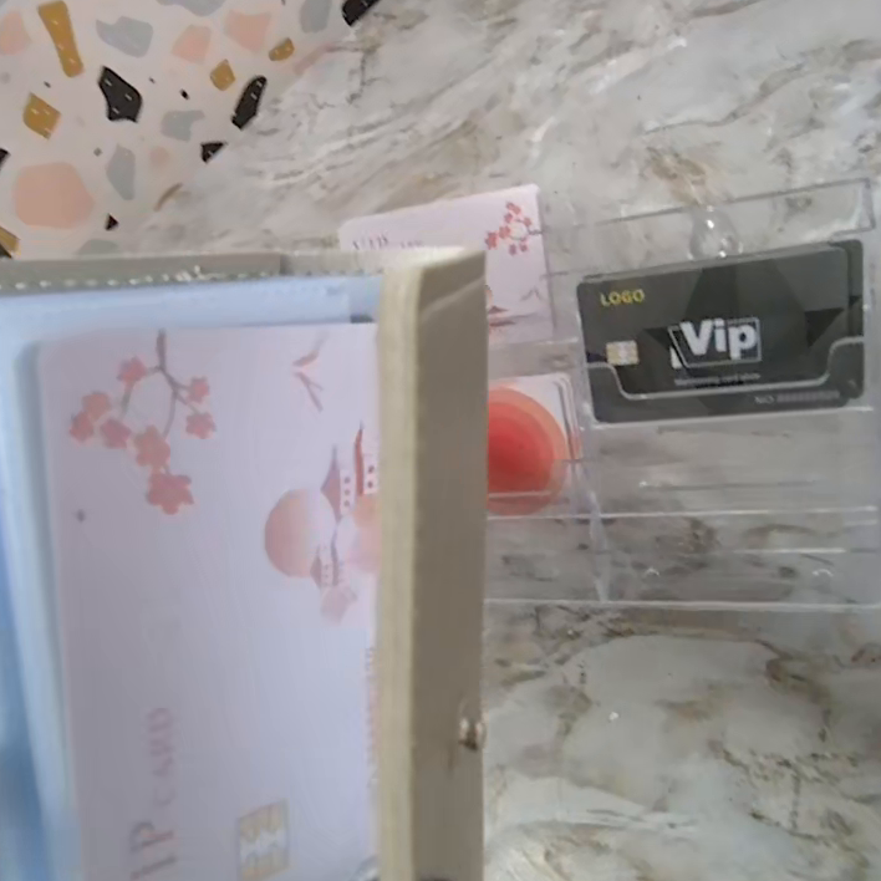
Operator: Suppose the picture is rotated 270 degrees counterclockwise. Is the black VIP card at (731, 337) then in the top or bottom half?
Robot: Bottom.
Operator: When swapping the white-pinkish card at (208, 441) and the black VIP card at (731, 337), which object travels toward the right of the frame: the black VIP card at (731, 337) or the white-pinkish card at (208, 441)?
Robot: The white-pinkish card.
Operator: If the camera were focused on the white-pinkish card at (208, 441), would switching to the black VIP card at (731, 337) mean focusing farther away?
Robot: Yes.
